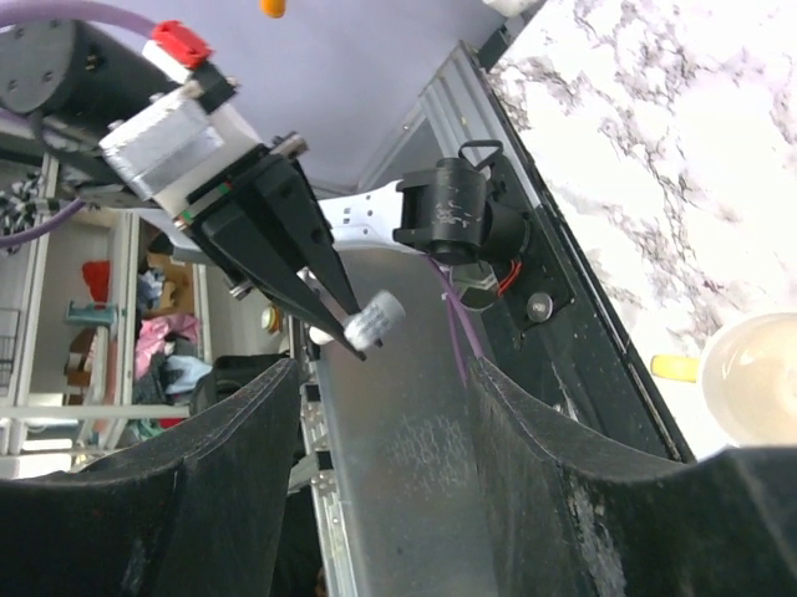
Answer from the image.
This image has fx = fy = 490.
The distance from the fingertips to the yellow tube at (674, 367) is 22.1 cm.
